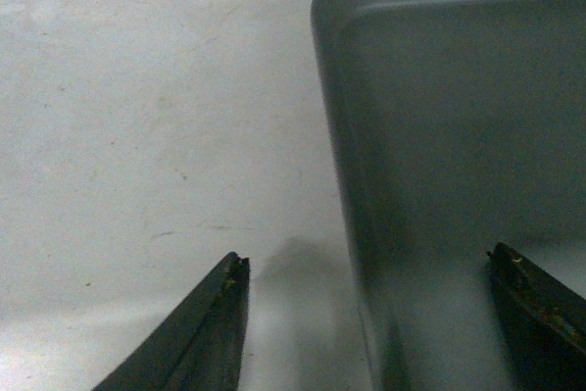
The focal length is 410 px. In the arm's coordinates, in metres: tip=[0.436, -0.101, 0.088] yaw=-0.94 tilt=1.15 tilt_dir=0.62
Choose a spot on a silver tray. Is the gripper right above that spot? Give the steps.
Silver tray: at (483, 121)
Spot straight below the gripper: (362, 262)
Offset right in the picture: about 0.044 m
Offset up in the picture: about 0.051 m
Picture right, in the arm's axes = (cos(yaw), sin(yaw)) = (cos(-0.94), sin(-0.94)) = (0.590, -0.808)
Picture up, in the arm's axes = (-sin(yaw), cos(yaw)) = (0.808, 0.590)
Move = offset right * picture right + offset up * picture up = 0.044 * (0.590, -0.808) + 0.051 * (0.808, 0.590) = (0.067, -0.005) m
New position = tip + move = (0.436, -0.101) + (0.067, -0.005) = (0.503, -0.106) m
Length of the move = sqrt(0.067^2 + (-0.005)^2) = 0.067 m
Lined up (within 0.02 m)? 0.067 >= 0.02, so no
